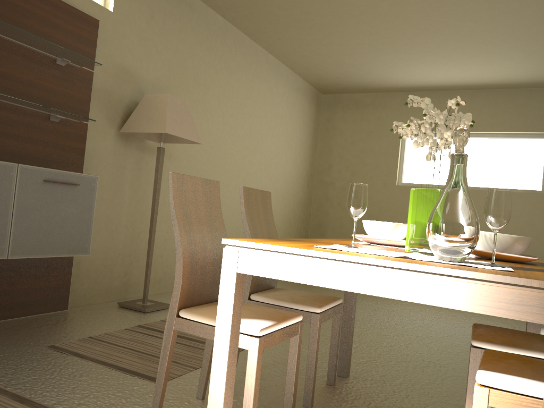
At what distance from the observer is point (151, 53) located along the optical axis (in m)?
4.25

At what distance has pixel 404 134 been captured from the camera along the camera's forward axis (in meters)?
1.99

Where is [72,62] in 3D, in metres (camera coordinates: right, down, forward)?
(-1.44, -1.02, 3.41)

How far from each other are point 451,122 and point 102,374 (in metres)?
2.02

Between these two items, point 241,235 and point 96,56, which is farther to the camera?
point 241,235

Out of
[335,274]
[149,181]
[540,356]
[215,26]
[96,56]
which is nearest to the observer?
[335,274]

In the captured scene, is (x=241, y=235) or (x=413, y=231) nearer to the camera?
(x=413, y=231)

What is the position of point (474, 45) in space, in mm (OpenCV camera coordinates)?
(2267, -1772, 5283)

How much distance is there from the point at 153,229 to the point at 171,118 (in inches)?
37.0

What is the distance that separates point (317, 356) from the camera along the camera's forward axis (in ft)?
7.33

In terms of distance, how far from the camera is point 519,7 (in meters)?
4.31

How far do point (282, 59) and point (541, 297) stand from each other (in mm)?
5708

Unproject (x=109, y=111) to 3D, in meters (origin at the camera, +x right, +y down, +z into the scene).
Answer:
(-1.33, -0.76, 3.87)

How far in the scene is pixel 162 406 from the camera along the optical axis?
6.77 ft

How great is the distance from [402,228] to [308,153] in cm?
556

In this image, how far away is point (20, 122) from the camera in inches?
124

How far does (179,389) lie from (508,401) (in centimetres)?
149

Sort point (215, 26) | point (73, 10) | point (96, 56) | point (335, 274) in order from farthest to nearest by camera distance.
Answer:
1. point (215, 26)
2. point (96, 56)
3. point (73, 10)
4. point (335, 274)

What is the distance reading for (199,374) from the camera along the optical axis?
251 cm

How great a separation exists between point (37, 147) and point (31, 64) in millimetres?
564

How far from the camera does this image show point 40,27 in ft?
10.6

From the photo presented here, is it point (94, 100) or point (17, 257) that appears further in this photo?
point (94, 100)

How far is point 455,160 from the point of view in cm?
146
